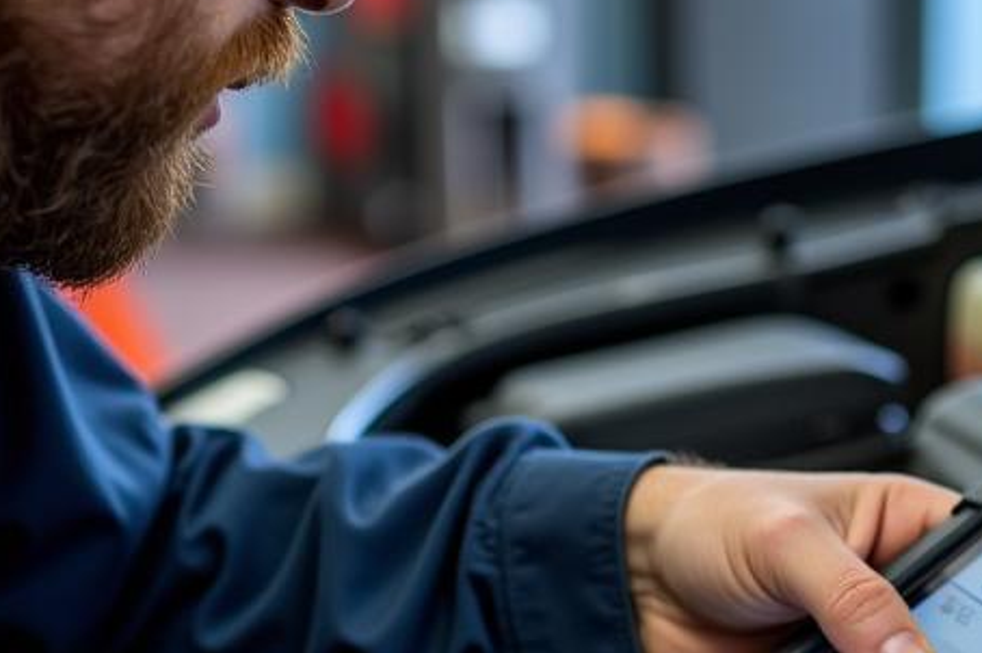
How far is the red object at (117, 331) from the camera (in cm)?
263.9
